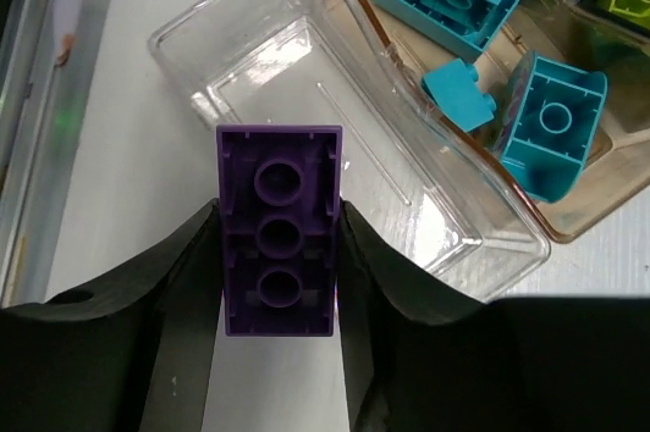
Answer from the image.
Panning which way, right or left, would carry the cyan block @ (450,84) out of view before it ever reaches the centre?
left
Should a hand pushing the cyan block @ (450,84) toward the gripper rest on its left side, camera's view?
no
